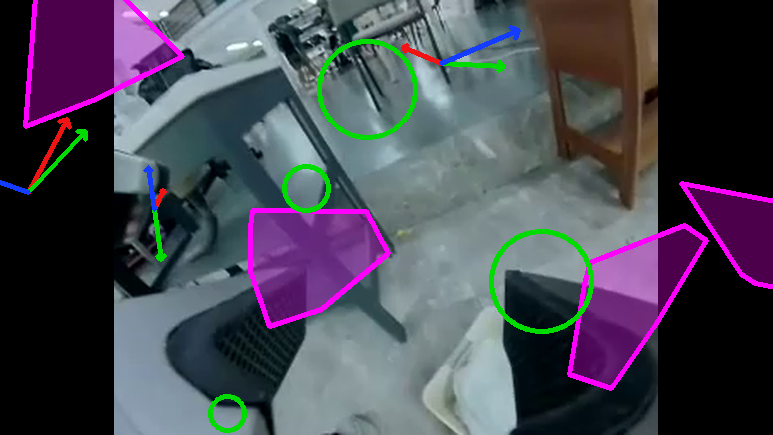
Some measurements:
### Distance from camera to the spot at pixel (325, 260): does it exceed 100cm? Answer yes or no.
No.

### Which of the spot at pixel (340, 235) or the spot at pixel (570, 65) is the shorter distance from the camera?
The spot at pixel (570, 65).

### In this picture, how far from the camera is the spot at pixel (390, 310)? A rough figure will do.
86cm.

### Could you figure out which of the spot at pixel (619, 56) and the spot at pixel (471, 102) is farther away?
The spot at pixel (471, 102).

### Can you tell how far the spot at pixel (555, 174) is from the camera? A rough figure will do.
87cm.

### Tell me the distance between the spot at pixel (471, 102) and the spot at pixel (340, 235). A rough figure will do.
75cm.

